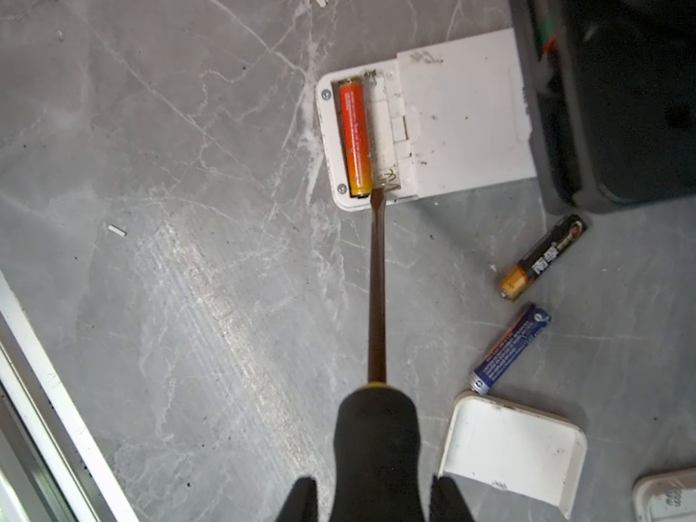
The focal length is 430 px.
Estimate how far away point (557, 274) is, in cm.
18.8
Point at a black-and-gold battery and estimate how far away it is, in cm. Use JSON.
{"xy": [543, 257], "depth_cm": 18.0}
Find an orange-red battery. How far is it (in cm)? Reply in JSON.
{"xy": [356, 138], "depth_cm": 18.3}
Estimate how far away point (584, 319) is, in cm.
18.8
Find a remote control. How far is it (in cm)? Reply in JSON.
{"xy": [464, 113], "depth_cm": 18.7}
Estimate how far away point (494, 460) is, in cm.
19.0
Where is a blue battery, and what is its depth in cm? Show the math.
Pixel: (511, 350)
Edge pixels: (474, 391), (542, 308)
Size in the image = sqrt((542 - 474)^2 + (391 - 308)^2) = 107 px
True size ≈ 4.3 cm
Depth = focal length * true size / size in the image = 430 * 4.3 / 107 = 17.3 cm
